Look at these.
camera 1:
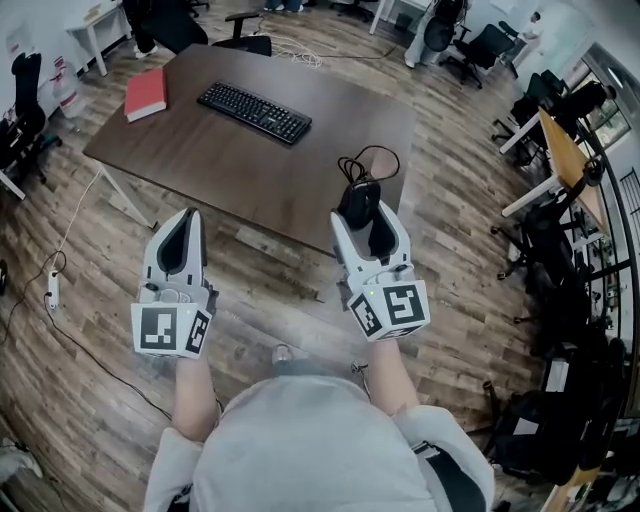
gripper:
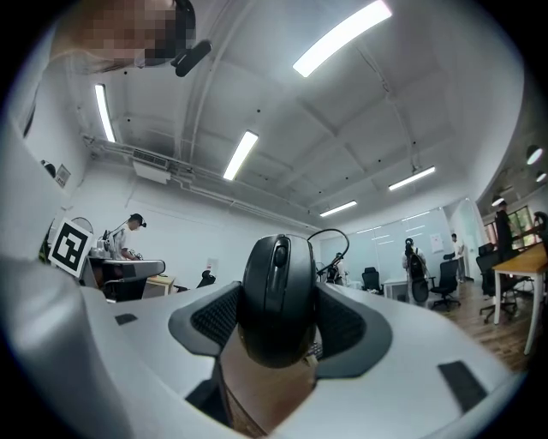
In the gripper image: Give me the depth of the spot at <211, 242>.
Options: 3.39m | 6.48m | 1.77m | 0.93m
3.39m
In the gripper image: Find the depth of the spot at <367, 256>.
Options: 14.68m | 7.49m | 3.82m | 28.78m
3.82m
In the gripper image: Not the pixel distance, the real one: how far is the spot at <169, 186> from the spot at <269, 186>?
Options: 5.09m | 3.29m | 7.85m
3.29m
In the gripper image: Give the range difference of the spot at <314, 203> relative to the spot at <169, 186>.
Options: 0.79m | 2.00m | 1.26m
2.00m
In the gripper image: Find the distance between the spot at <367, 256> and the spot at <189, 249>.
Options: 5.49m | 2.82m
5.49m
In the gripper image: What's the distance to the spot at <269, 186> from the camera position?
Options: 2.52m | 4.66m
4.66m
